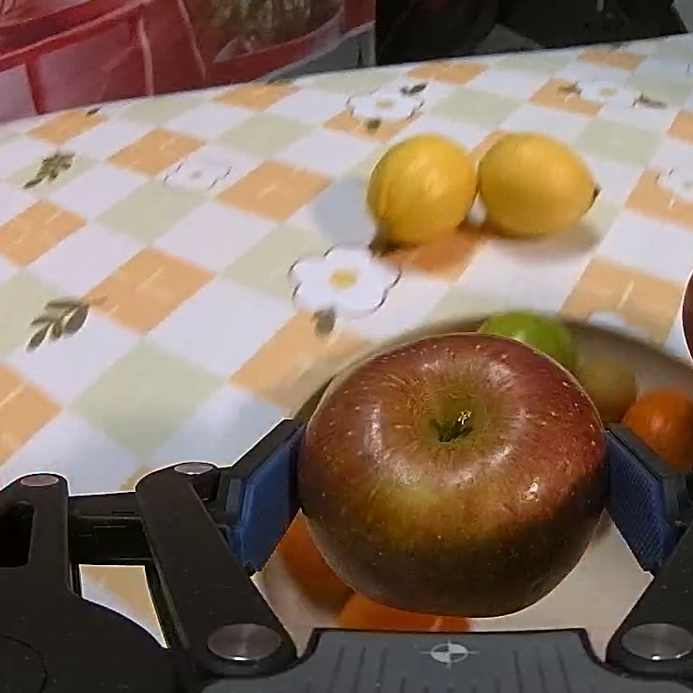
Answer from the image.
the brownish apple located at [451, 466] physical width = 5.9cm.
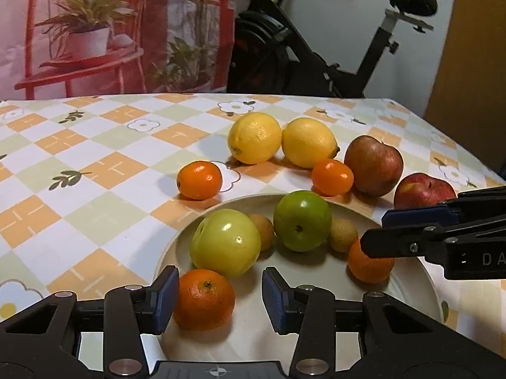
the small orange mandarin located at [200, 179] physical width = 4.1cm.
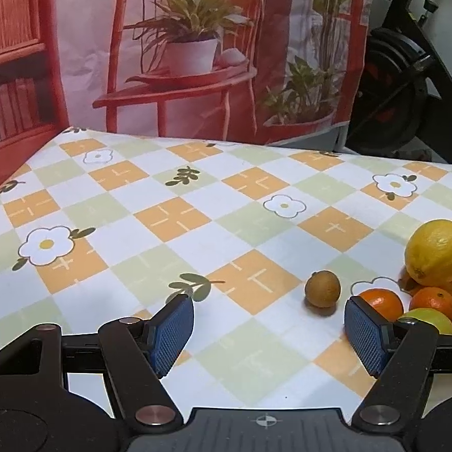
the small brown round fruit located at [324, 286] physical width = 2.7cm.
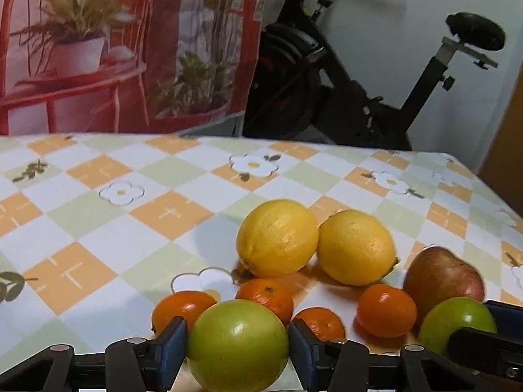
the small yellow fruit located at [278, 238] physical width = 6.2cm.
